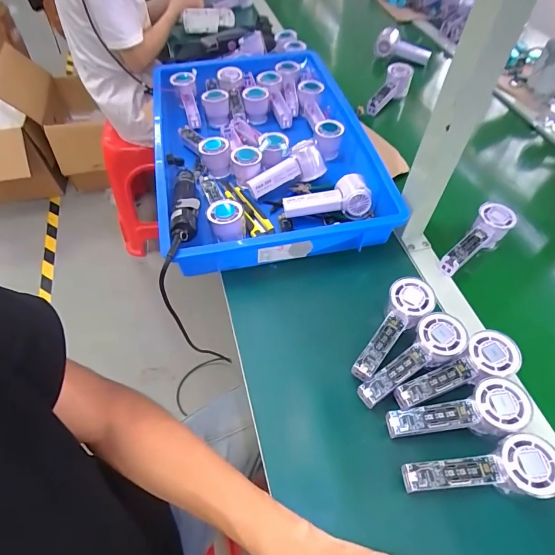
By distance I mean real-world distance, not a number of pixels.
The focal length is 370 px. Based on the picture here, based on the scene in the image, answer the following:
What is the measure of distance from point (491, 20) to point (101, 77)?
44.98 inches

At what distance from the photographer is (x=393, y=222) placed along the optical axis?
55.2 centimetres

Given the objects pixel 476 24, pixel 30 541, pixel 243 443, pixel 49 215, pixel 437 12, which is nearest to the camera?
pixel 30 541

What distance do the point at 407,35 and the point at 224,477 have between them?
1436 millimetres

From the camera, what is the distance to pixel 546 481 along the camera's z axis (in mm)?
358

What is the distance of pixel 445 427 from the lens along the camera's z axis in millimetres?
416

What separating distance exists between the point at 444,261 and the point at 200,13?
1.192 meters

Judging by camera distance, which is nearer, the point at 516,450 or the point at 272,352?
the point at 516,450

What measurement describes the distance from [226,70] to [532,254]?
34.23 inches

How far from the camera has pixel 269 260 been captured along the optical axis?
1.910ft

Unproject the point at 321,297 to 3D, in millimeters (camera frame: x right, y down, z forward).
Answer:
(72, 33, 603)

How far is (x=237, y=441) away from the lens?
1.963 feet

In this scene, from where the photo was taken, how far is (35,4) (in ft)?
6.600

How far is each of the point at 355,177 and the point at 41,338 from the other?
0.506 meters

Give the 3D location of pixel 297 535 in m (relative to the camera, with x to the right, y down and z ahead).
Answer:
(0.019, 0.243, 0.346)

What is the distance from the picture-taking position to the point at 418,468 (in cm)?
38.6

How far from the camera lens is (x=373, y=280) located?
601 mm

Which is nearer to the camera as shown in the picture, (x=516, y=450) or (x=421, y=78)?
(x=516, y=450)

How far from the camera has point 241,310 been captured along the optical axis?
2.033 feet

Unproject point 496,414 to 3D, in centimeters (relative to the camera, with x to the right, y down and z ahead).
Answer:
(23.8, 14.9, 40.0)

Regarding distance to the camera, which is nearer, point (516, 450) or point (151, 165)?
point (516, 450)

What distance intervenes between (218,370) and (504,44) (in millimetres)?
1185

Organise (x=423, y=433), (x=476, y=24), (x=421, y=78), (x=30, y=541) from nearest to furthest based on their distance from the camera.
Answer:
1. (x=30, y=541)
2. (x=476, y=24)
3. (x=423, y=433)
4. (x=421, y=78)
